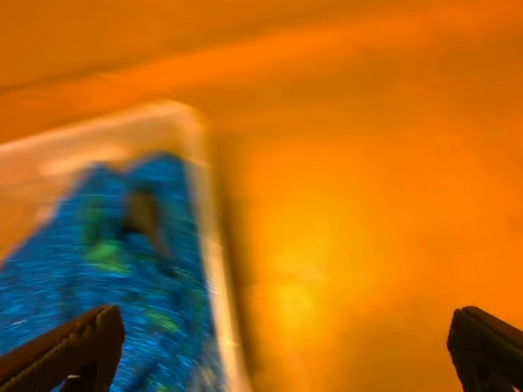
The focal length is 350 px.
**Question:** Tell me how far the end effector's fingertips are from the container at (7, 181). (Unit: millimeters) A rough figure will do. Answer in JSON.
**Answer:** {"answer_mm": 442}

